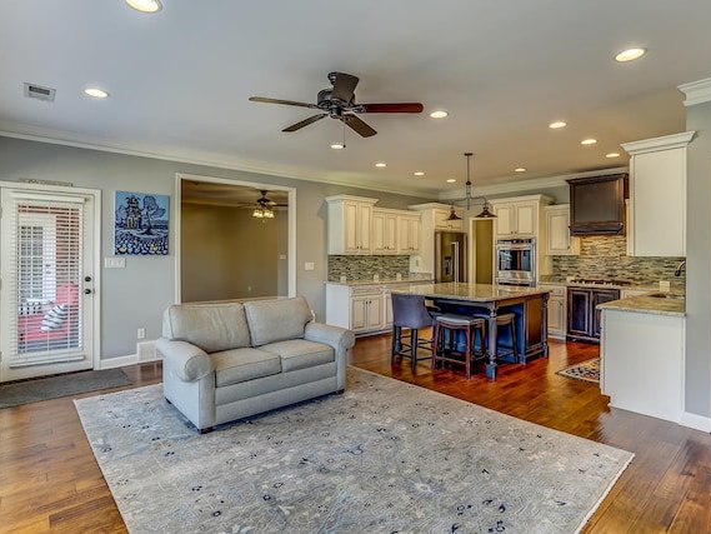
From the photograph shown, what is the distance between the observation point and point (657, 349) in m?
3.36

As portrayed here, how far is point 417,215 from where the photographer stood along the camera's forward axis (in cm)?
779

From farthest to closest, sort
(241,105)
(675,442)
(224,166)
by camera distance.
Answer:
(224,166)
(241,105)
(675,442)

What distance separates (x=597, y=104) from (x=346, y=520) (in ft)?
12.2

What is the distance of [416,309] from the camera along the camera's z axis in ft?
15.3

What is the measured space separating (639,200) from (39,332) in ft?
19.6

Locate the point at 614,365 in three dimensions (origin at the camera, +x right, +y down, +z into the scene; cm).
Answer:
(228, 87, 361)

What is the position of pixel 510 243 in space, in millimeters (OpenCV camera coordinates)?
(2630, -403, 6952)

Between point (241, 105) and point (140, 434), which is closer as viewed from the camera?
point (140, 434)

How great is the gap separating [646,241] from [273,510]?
137 inches

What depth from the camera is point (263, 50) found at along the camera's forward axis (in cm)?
264

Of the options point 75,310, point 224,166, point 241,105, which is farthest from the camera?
point 224,166

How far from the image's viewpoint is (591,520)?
2.07 m

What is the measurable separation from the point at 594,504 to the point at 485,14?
270cm

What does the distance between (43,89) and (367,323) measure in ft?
16.3

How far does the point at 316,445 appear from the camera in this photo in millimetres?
2867

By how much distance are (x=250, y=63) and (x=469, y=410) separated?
3.17m

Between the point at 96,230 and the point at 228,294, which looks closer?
the point at 96,230

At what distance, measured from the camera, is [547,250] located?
679 centimetres

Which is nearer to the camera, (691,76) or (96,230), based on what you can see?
(691,76)

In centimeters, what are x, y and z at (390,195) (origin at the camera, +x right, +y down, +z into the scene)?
(67, -135, 779)

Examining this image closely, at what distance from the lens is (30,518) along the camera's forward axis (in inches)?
83.2

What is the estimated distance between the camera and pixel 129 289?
4.91 meters
